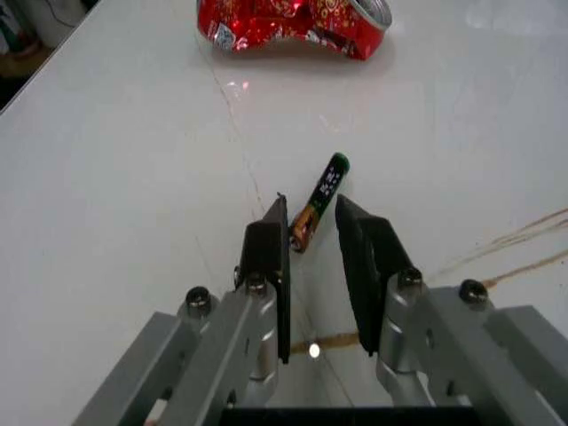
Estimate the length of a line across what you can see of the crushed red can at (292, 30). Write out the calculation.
Actual size ≈ 12.4 cm
Edge pixels: (199, 30), (386, 30)
Apparent size = 386 - 199 = 187 px
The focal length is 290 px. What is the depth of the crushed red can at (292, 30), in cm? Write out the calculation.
Distance = focal length * actual size / apparent size = 290 * 12.4 / 187 = 19.2 cm
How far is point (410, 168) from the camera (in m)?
0.137
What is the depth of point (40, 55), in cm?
193.7
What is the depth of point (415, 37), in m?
0.193
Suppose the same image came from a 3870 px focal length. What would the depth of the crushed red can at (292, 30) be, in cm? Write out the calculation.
Distance = focal length * actual size / apparent size = 3870 * 12.4 / 187 = 256.6 cm
